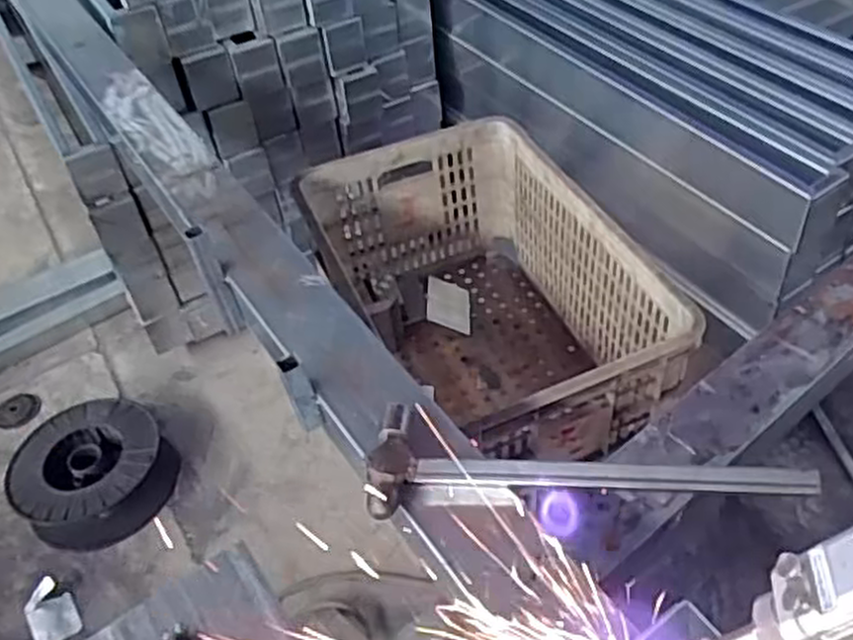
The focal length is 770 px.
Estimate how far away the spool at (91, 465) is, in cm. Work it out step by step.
Edge pixels: (33, 531), (157, 420)
Real size ≈ 31.0 cm
Size in the image = √((157 - 33)² + (531 - 420)²) = 166 px
Distance from the camera = focal length × real size / size in the image = 770 × 31.0 / 166 = 143.8 cm
